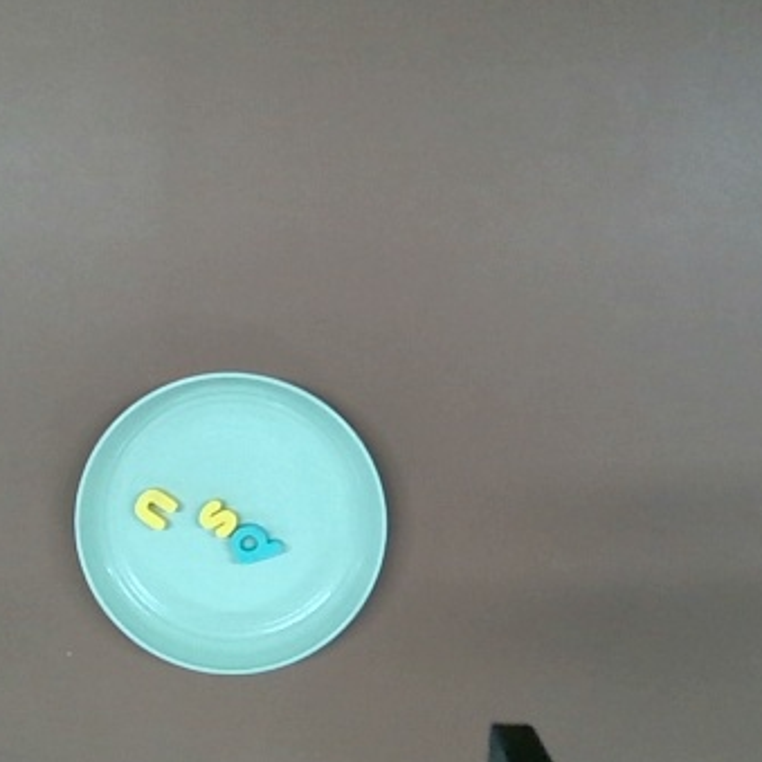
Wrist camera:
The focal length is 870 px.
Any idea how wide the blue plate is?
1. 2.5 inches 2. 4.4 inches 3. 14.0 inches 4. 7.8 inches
4.
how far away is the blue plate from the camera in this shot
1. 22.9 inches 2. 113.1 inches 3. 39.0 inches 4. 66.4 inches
1.
